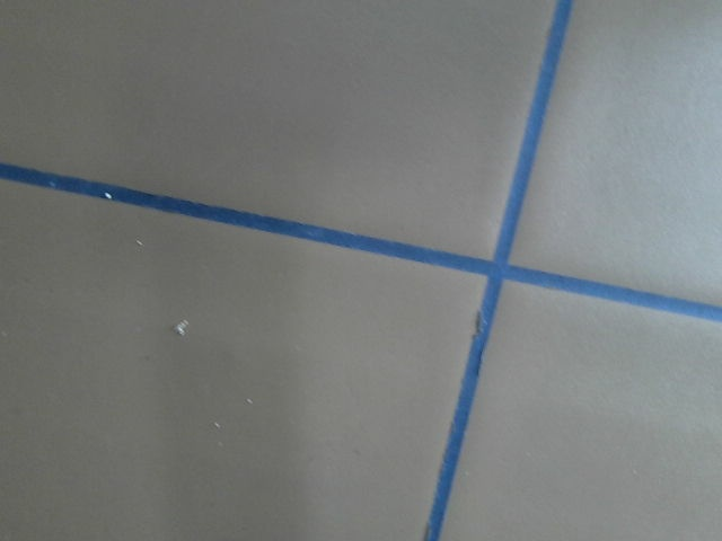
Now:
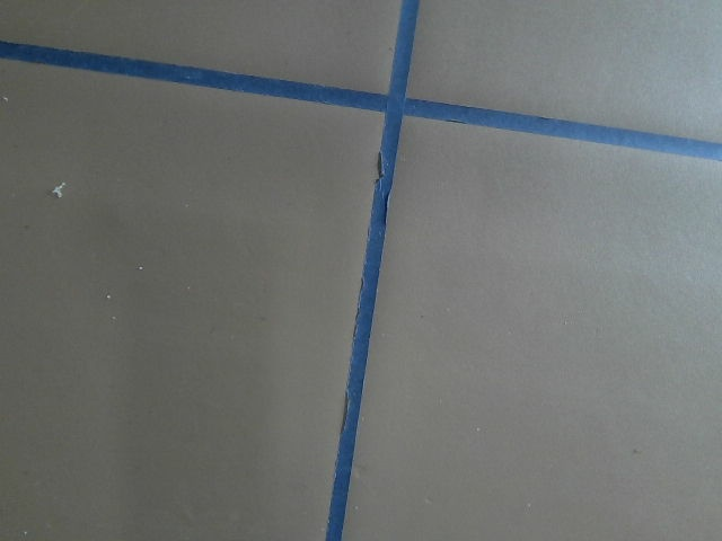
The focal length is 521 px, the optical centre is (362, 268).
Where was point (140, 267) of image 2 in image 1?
[251, 400]
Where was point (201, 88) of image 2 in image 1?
[321, 244]
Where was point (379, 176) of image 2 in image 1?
[476, 332]
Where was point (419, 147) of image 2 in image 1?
[515, 308]
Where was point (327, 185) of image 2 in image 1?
[429, 337]
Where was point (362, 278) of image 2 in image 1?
[453, 422]
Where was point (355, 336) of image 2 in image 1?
[442, 473]
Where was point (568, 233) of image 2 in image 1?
[644, 393]
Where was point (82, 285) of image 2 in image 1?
[197, 413]
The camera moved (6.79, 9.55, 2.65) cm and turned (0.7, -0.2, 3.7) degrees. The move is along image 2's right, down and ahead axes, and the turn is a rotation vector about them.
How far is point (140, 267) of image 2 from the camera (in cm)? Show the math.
Same point in image 1: (251, 400)
Lens distortion: small
Corrected for the turn = (251, 400) rotated by (-0.7, 0.2, -3.7) degrees = (262, 414)
Parallax in y = 414 − 267 = 147 px
Pixels from centre = 414 − 268 = 146 px
Depth = (focal length × move down − pixels from centre × move ahead) / parallax = (521 × 9.55 − 146 × 2.65) / 147 = (4975.55 − 386.9) / 147 = 4588.65 / 147 = 31.2 cm
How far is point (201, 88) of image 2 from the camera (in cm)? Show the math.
Same point in image 1: (321, 244)
Lens distortion: small
Corrected for the turn = (321, 244) rotated by (-0.7, 0.2, -3.7) degrees = (322, 253)
Parallax in y = 253 − 88 = 165 px
Pixels from centre = 253 − 268 = -15 px
Depth = (focal length × move down − pixels from centre × move ahead) / parallax = (521 × 9.55 − (-15) × 2.65) / 165 = (4975.55 − (-39.75)) / 165 = 5015.3 / 165 = 30.4 cm
